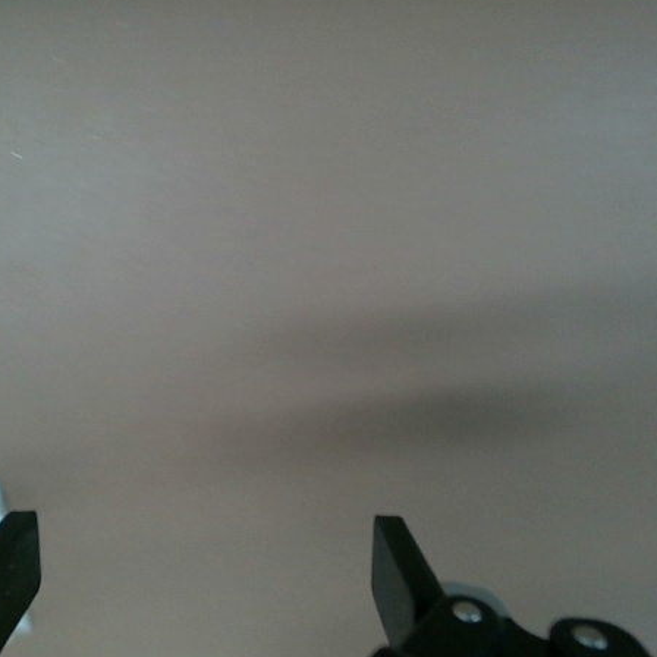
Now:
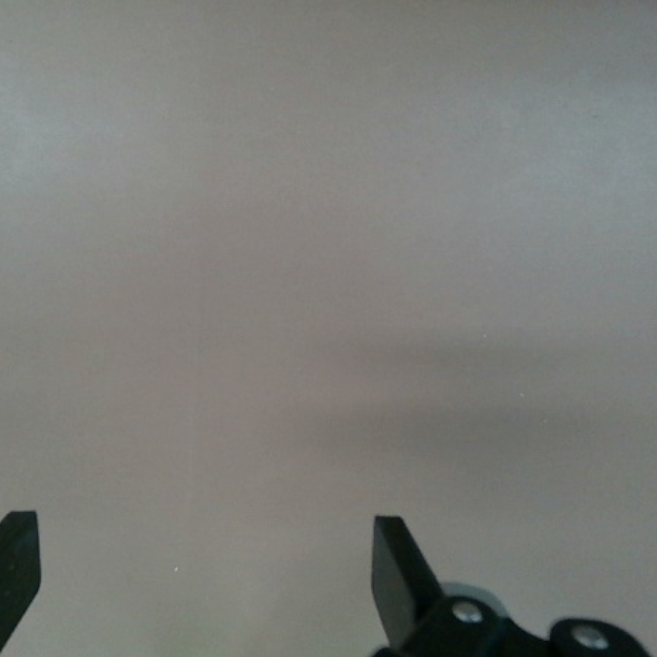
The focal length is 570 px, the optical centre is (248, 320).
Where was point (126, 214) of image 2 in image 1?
[460, 304]
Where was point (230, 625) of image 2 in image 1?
out of view
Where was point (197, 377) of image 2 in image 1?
[573, 506]
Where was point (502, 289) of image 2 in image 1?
out of view
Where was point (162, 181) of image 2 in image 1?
[504, 251]
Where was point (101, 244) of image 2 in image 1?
[429, 348]
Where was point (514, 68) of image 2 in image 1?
out of view
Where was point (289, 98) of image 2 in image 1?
out of view
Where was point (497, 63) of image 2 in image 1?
out of view
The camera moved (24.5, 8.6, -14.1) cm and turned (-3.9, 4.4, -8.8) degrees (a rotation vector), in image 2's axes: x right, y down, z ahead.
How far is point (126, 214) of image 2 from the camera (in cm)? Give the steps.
In image 1: (460, 304)
Lens distortion: small
Corrected for the turn = (460, 304) rotated by (3.9, -4.4, 8.8) degrees = (415, 295)
Parallax in x = 415 - 126 = 289 px
Pixels from centre = 415 - 248 = 167 px
Depth = (focal length × move right - pixels from centre × move ahead) / parallax = (570 × 24.5 - 167 × (-14.1)) / 289 = (13965 - (-2354.7)) / 289 = 16319.7 / 289 = 56.5 cm
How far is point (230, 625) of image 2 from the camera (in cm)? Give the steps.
In image 1: out of view, so can't triangulate
Depth by eye ≈ 65.3 cm
